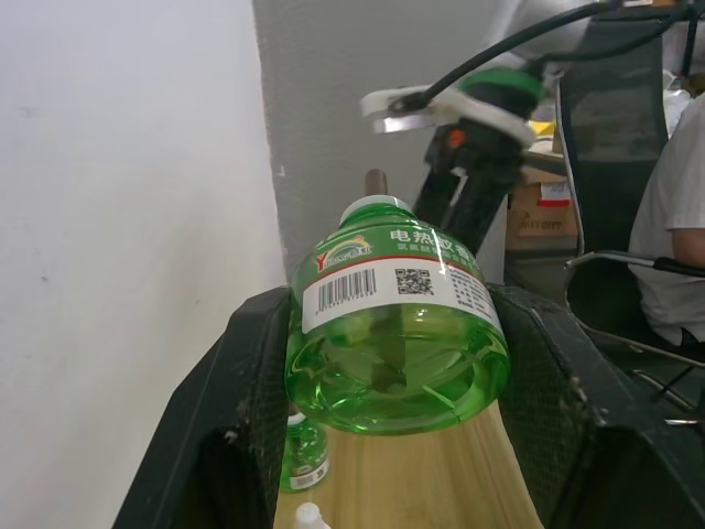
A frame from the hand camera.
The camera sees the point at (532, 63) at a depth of 229 millimeters.
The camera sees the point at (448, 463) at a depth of 308 millimeters.
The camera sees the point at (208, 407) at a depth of 61 millimeters.
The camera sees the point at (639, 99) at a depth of 903 millimeters.
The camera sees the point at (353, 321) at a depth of 70 millimeters.
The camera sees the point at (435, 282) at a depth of 74 millimeters.
